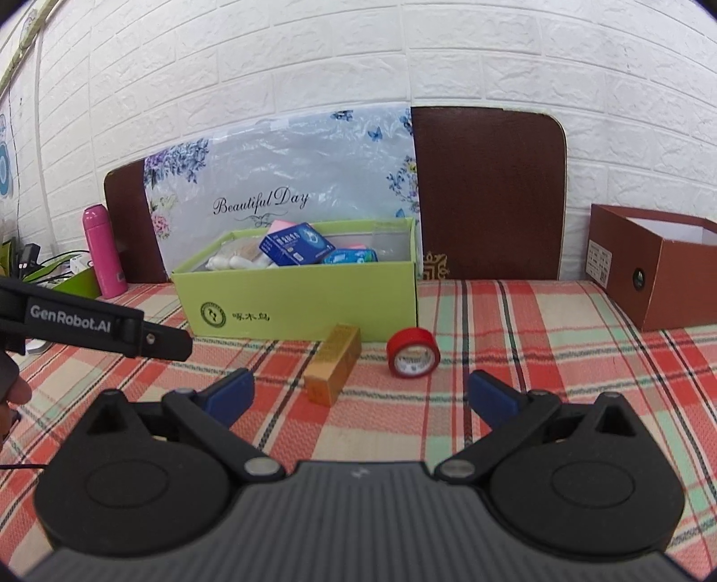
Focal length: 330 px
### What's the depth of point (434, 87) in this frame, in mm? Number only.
375

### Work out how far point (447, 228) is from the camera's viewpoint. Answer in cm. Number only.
42.9

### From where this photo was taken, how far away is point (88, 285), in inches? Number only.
21.3

